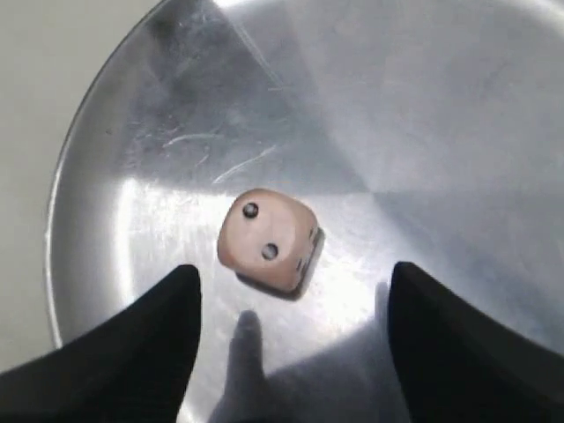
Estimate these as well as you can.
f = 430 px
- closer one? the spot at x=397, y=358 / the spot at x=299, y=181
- the spot at x=397, y=358
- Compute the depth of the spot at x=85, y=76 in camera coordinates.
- roughly 0.216 meters
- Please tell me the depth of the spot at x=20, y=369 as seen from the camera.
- roughly 0.066 meters
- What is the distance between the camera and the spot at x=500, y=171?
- roughly 0.168 meters
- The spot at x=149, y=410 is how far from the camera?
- roughly 0.078 meters
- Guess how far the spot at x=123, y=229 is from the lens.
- roughly 0.181 meters
